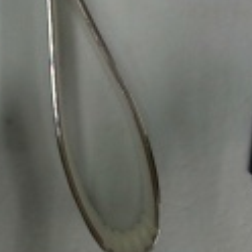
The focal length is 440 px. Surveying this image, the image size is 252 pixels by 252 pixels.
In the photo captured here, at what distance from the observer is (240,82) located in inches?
4.64

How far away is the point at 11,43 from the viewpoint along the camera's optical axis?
4.35 inches

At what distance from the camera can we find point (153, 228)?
0.391 feet

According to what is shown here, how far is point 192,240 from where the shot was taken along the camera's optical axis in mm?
121

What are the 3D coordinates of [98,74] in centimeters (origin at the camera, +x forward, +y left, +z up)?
(11.4, 0.7, 1.3)

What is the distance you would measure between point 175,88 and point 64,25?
3.3 centimetres

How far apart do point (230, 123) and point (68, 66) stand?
0.045 metres

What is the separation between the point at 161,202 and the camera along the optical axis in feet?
0.389

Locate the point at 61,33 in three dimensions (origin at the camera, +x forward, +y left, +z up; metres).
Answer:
(0.112, 0.017, 0.024)

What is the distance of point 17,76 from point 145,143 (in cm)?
3.7

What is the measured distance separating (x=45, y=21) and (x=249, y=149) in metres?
0.062

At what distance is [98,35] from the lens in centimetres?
11.2

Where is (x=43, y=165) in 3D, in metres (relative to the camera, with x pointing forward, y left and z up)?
(0.114, 0.022, -0.010)

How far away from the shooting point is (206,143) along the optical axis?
0.389ft

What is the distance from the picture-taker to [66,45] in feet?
0.367

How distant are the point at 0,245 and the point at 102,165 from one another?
0.111 feet

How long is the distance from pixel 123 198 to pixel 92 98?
0.089 feet

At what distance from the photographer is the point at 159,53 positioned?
0.115 m
